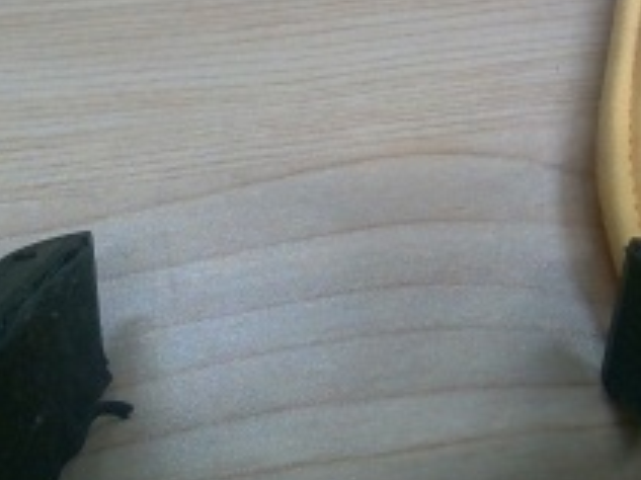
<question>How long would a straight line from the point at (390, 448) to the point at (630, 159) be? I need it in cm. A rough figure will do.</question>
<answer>6 cm.</answer>
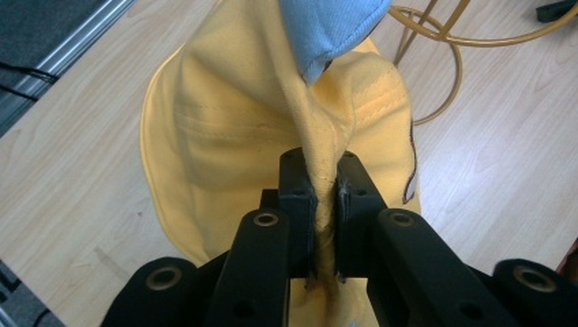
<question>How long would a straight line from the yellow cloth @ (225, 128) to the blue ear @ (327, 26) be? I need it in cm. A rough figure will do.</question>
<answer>8 cm.</answer>
